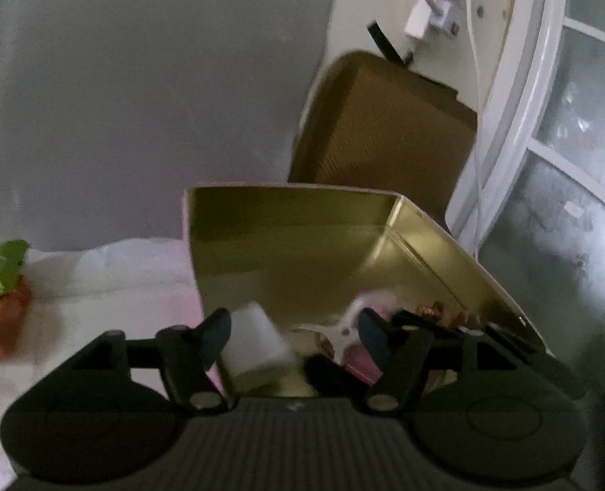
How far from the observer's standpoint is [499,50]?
0.392m

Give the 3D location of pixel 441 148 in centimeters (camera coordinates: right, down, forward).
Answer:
(23.2, -16.2, 44.5)

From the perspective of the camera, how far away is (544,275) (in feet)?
1.355

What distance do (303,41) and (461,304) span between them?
0.362 metres

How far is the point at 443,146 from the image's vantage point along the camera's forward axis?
1.458ft

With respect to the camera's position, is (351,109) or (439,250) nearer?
(351,109)

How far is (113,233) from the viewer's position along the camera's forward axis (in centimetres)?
30.5

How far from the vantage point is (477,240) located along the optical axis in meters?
0.522

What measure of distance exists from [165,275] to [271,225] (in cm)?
14.5

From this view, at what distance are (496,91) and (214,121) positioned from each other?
0.511 metres

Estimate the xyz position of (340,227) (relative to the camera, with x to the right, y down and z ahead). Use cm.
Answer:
(5.1, -2.5, 41.1)

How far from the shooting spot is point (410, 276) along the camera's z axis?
1.228 ft

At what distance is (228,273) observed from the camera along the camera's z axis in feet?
0.957

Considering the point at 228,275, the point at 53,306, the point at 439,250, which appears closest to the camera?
the point at 53,306

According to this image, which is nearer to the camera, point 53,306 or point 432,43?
point 53,306

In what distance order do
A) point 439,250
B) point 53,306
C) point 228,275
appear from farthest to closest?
point 439,250, point 228,275, point 53,306

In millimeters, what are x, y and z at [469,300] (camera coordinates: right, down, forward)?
(205, 66, 325)

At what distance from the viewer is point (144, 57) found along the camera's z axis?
0.716 ft

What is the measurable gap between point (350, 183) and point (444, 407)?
0.370 m

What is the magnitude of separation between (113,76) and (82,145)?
0.078 meters

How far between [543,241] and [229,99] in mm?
545

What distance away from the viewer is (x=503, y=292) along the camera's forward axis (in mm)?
281

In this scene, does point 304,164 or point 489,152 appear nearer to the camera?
point 304,164
